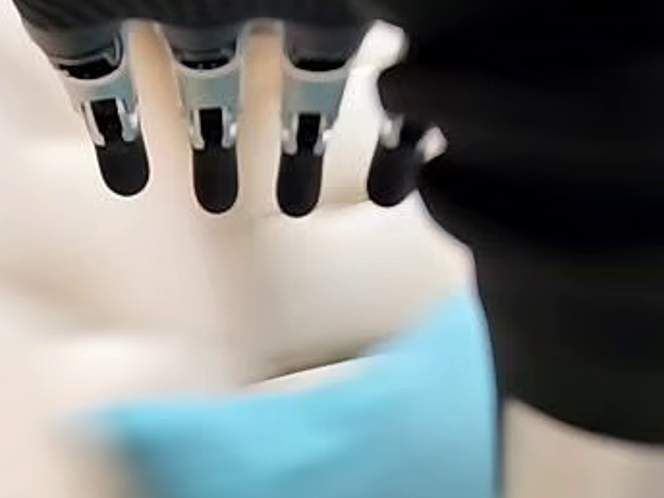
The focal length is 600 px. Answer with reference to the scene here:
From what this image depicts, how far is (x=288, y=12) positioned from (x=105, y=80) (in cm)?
6.2

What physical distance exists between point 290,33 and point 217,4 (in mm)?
21

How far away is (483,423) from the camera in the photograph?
394 millimetres

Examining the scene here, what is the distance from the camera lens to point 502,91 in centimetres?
5.9

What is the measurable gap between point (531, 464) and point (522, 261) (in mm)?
28

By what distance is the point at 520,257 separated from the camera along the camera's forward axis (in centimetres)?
6.3

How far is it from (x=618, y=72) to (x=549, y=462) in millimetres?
44

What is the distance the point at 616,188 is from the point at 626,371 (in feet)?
0.06

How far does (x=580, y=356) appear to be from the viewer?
6.4 centimetres

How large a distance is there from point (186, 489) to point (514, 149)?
0.31m

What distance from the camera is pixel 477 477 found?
37.7 cm

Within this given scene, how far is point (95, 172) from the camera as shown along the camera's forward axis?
0.37m

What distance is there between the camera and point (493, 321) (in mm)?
72

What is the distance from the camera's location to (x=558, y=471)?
72mm

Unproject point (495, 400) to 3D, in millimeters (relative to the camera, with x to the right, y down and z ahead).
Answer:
(21, 20, 79)

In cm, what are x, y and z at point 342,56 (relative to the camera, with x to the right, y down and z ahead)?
(0.2, -3.7, 12.1)

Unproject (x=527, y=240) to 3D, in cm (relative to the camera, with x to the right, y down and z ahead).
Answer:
(2.0, -0.1, 6.3)

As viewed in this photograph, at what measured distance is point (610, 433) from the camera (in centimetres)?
6.7
